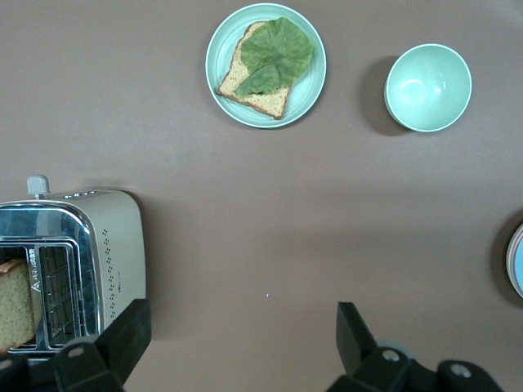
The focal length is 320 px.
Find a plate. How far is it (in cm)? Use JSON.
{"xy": [307, 87], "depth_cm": 53.5}
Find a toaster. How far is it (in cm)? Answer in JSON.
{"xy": [78, 240], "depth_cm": 39.4}
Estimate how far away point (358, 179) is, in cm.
56.3
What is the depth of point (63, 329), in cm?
43.7
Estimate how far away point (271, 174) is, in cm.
56.1
